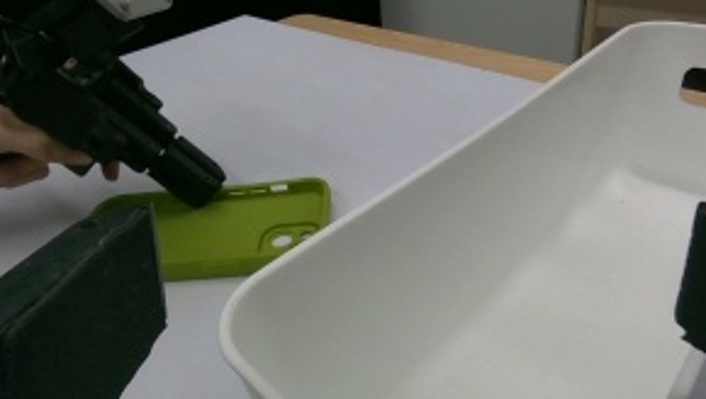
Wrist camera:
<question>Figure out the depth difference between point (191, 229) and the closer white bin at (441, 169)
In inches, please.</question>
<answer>5.6 inches</answer>
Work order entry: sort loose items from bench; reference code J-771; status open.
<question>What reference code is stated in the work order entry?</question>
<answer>J-771</answer>
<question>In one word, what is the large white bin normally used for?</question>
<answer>Storage</answer>
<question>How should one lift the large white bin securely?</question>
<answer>Grip it by the cut-out handle and support the opposite side with the other hand.</answer>
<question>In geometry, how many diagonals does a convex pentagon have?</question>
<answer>A convex pentagon has five diagonals.</answer>
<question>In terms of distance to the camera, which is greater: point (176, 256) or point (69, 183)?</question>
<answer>point (69, 183)</answer>
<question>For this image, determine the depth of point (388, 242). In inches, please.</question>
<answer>6.9 inches</answer>
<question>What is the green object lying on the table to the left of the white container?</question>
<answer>A phone case</answer>
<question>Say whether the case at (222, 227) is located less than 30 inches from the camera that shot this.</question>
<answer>yes</answer>
